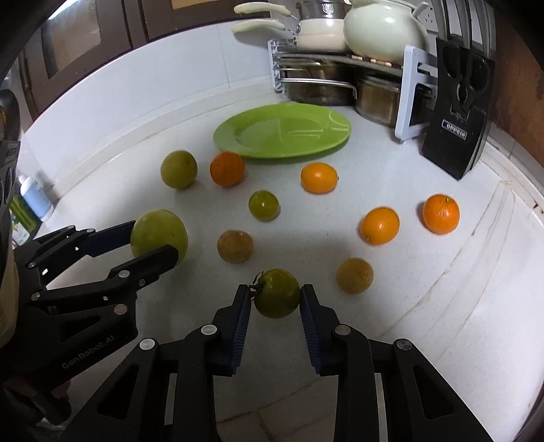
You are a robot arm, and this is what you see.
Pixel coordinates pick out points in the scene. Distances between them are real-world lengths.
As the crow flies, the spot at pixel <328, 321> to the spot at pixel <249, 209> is 13.4 centimeters.
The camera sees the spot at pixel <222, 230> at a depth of 19.9 centimeters.
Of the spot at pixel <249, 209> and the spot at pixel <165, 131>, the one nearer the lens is the spot at pixel <249, 209>.
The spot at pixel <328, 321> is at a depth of 8.2 centimeters.
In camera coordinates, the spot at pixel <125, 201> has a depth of 25.9 centimeters.
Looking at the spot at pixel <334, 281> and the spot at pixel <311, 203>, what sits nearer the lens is the spot at pixel <334, 281>.
